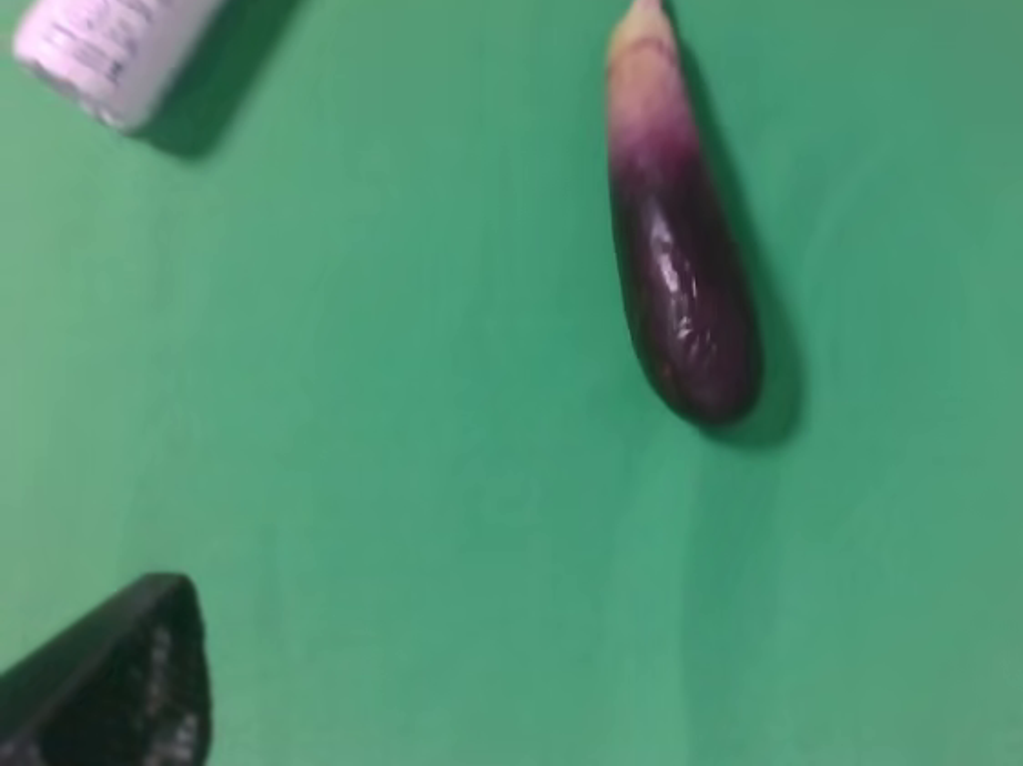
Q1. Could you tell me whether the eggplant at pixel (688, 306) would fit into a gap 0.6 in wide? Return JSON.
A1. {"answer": false}

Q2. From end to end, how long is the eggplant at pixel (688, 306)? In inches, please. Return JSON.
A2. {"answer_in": 5.8}

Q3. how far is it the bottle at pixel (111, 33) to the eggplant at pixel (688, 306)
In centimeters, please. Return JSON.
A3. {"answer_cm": 21.1}

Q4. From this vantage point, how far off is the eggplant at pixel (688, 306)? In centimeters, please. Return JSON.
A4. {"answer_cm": 35.0}

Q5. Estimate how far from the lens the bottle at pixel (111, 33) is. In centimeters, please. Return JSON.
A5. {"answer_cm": 36.7}

